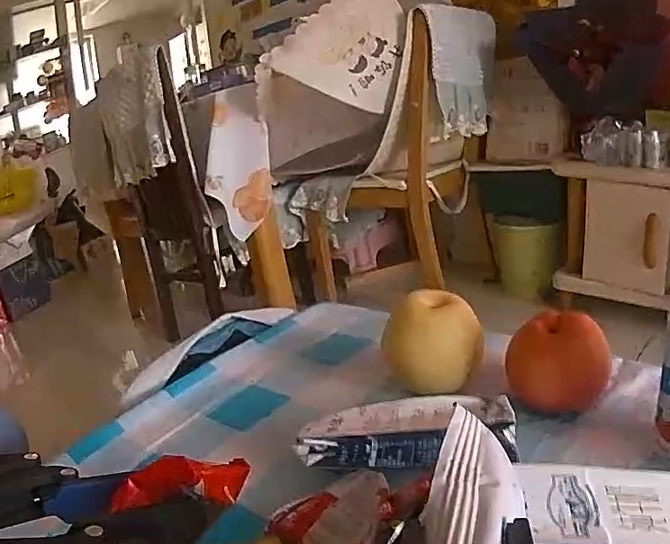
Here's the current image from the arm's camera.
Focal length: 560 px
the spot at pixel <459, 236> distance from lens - 74.7 in.
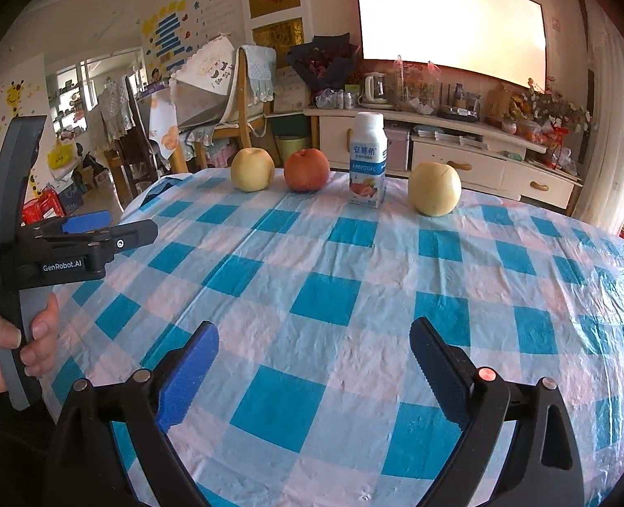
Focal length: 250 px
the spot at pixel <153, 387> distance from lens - 2.4 in.
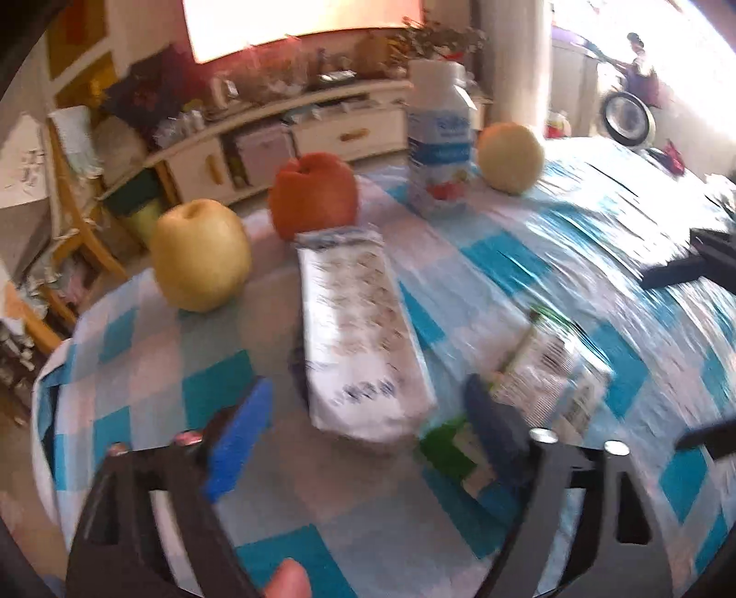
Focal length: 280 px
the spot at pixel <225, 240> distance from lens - 6.5 in.
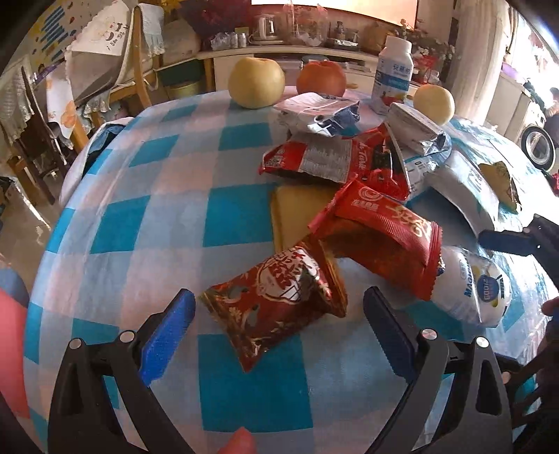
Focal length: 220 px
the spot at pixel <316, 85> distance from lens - 9.7 in.
